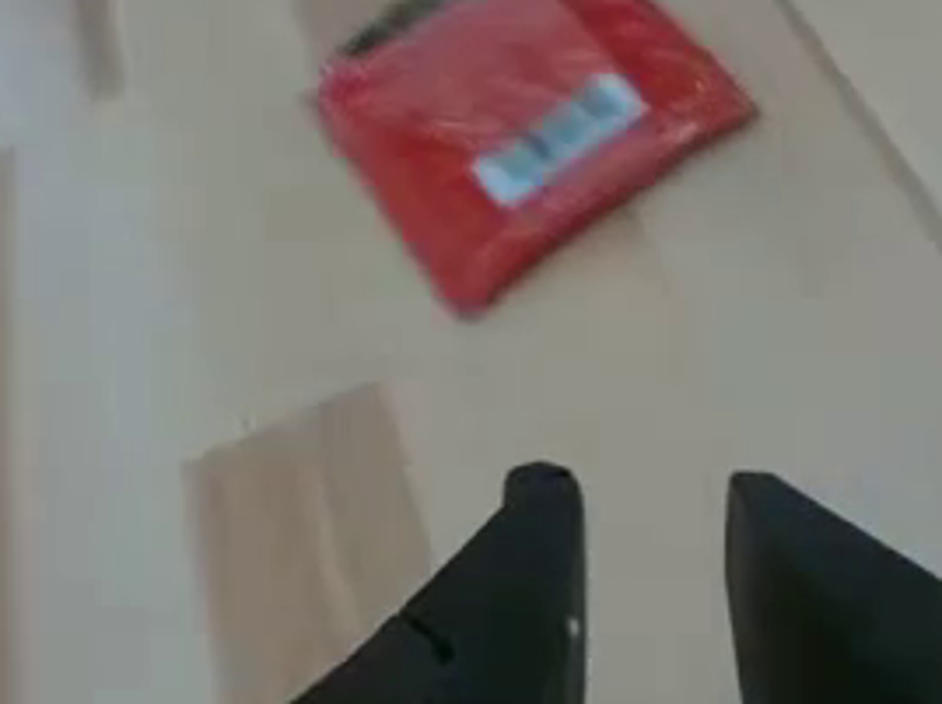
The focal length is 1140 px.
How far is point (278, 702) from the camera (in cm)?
17.1
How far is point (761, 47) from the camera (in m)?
0.21
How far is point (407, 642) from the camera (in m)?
0.07
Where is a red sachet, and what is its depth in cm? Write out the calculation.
Pixel: (523, 96)
Endpoints: (378, 200), (655, 3)
Size in the image = sqrt((655 - 378)^2 + (200 - 3)^2) = 340 px
Physical size ≈ 6.4 cm
Distance = focal length * physical size / size in the image = 1140 * 6.4 / 340 = 21.5 cm
